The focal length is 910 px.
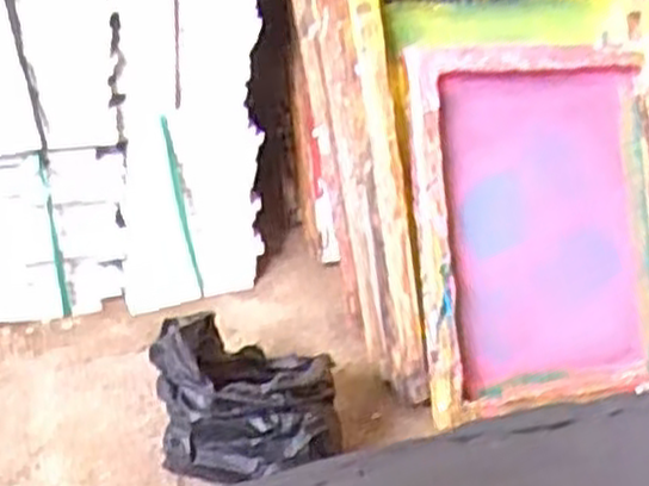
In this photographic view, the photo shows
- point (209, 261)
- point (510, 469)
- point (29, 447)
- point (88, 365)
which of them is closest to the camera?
point (510, 469)

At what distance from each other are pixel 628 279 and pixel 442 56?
304 millimetres

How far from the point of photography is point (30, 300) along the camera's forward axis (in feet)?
3.48

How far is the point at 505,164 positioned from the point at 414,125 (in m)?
0.10

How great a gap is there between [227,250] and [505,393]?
37.4 cm

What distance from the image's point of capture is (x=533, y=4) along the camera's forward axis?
922 mm

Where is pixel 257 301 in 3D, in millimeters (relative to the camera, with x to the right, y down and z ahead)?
(-81, 71, 1108)

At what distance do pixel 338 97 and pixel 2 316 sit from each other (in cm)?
47.5

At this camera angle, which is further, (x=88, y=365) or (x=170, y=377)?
(x=88, y=365)

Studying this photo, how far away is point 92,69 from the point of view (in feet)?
3.00

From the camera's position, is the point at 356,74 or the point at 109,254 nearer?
the point at 356,74

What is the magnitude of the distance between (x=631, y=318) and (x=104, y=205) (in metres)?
0.58

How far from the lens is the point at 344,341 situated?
1029 millimetres

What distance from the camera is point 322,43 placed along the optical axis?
934mm

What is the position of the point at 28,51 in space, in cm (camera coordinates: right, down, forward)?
(-28.5, -18.4, 89.1)

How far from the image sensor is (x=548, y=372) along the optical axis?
3.068ft

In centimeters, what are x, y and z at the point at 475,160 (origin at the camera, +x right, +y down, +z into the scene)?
(15.0, -8.2, 90.1)

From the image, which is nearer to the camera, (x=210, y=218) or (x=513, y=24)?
(x=513, y=24)

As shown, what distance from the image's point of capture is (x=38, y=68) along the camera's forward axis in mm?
900

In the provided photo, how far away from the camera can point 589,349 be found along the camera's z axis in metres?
0.94

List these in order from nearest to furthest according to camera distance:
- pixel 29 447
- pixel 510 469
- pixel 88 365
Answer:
pixel 510 469 → pixel 29 447 → pixel 88 365

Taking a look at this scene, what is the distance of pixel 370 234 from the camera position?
3.029ft

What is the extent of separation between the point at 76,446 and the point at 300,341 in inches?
10.71
